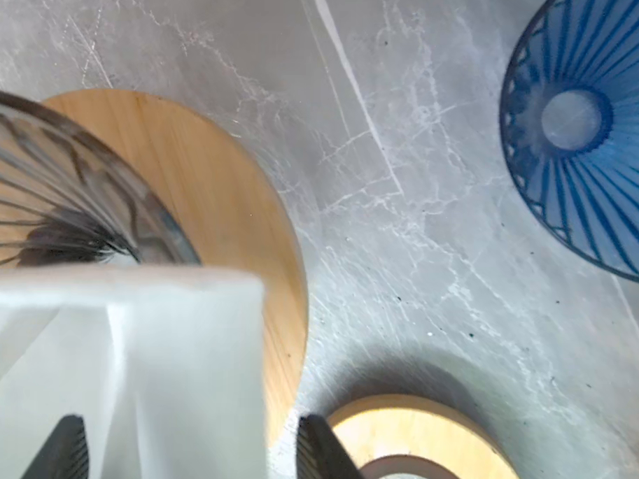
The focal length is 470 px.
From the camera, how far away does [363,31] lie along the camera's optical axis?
230 mm

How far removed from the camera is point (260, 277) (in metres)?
0.127

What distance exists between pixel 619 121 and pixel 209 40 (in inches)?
7.17

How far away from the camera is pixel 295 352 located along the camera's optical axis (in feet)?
0.429

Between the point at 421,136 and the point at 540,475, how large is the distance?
0.155 metres

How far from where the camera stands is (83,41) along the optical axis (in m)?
0.235

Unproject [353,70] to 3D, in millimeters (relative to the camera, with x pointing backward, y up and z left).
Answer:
(-233, 78, -15)

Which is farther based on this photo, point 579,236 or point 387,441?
point 387,441

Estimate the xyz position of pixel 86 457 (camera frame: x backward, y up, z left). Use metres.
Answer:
(-0.088, -0.039, 0.045)

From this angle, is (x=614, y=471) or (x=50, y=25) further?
(x=614, y=471)

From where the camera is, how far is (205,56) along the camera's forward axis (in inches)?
9.23

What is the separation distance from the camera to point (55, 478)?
7.3cm

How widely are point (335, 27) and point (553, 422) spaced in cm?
19.8

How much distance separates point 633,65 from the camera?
203 mm

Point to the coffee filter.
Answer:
(184, 333)

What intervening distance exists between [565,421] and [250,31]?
0.737ft

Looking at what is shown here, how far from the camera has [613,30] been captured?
18.8 centimetres
